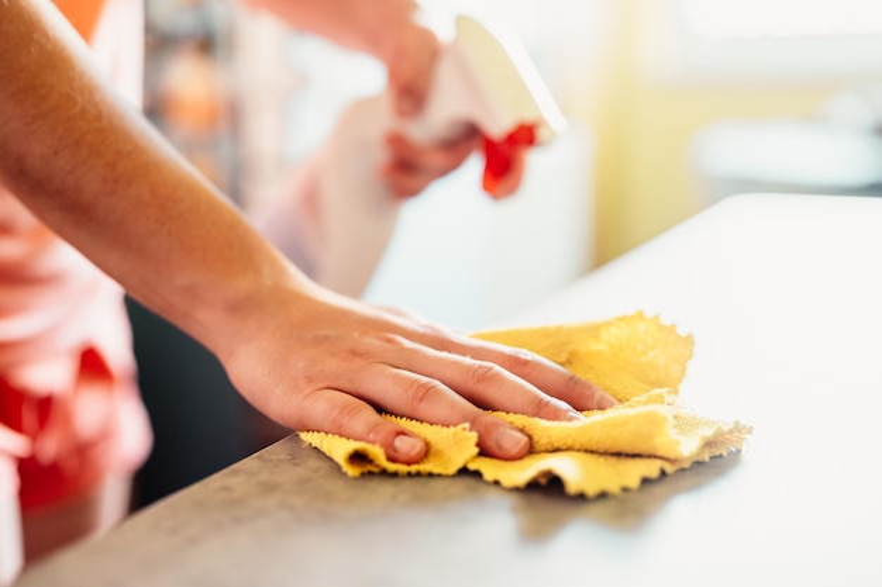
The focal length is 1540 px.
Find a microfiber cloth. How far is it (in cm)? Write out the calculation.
Location: (592, 439)
Opposite edges: (309, 444), (748, 427)
Size in the image = sqrt((748 - 309)^2 + (444 - 427)^2) = 439 px
Real size: about 18.4 cm
Distance from the camera = focal length * real size / size in the image = 1540 * 18.4 / 439 = 64.5 cm
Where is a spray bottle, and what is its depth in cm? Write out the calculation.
Location: (447, 111)
Opposite edges: (317, 249), (526, 52)
Size in the image = sqrt((526 - 317)^2 + (249 - 52)^2) = 287 px
Real size: about 18.8 cm
Distance from the camera = focal length * real size / size in the image = 1540 * 18.8 / 287 = 100.9 cm
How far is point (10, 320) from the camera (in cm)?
95.3
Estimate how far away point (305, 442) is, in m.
0.675
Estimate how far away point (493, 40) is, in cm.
95.3
